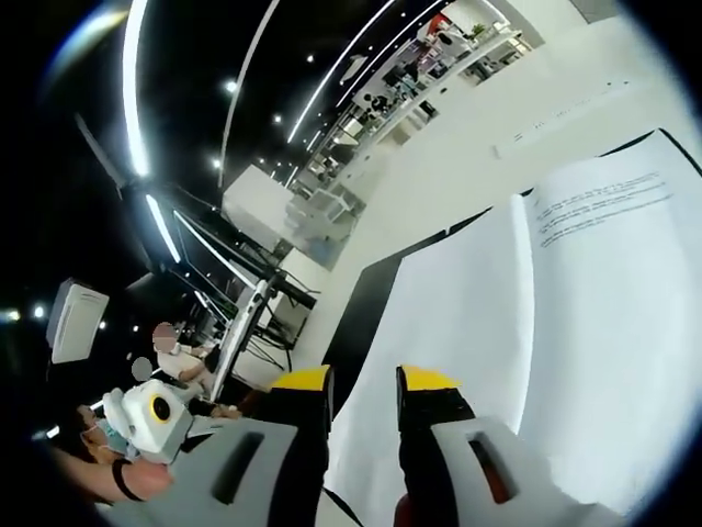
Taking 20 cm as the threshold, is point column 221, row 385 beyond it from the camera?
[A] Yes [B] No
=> [A] Yes
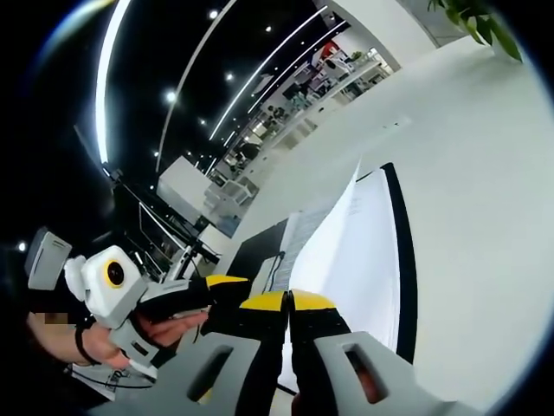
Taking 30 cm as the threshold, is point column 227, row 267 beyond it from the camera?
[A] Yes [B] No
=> [A] Yes
